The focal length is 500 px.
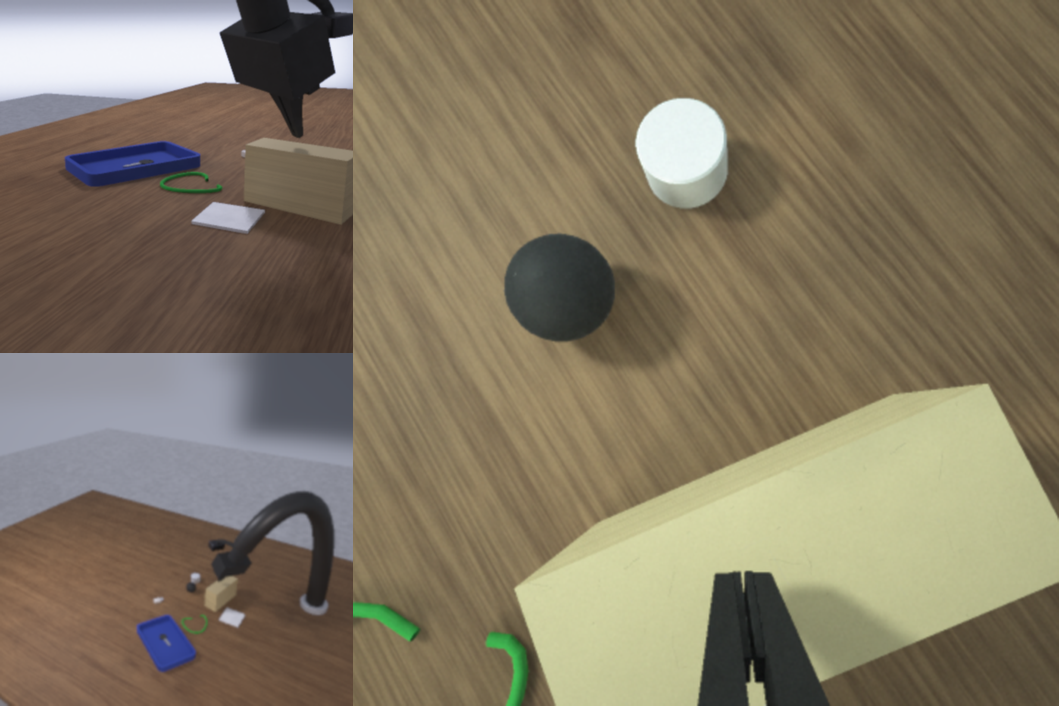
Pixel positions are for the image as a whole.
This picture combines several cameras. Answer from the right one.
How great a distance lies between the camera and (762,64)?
211 mm

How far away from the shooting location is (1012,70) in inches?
8.02

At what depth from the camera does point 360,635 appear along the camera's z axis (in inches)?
7.62

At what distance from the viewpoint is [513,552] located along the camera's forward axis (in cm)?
19.3

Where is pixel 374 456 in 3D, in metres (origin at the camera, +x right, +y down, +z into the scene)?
(-0.136, 0.043, 0.202)

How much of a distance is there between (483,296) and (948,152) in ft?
0.653

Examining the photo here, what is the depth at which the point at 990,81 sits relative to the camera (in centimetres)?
20.4

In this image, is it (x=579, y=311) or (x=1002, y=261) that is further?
(x=1002, y=261)

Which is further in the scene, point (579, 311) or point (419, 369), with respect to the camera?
point (419, 369)

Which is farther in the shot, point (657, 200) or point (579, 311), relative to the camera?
point (657, 200)

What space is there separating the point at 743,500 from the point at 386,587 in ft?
0.544

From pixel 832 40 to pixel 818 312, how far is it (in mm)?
117

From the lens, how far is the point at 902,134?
20.4cm

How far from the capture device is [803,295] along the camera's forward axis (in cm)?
19.8

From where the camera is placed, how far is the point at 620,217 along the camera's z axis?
207mm

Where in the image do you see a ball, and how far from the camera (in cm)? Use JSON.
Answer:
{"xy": [559, 287], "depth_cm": 16.5}

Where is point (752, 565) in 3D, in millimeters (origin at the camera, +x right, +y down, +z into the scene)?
(11, 50, 118)

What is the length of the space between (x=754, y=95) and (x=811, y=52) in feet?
0.100

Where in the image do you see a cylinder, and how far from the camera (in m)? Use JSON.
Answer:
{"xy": [682, 152], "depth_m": 0.183}

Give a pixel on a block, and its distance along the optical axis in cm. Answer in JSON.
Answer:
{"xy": [827, 538], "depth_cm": 11.7}
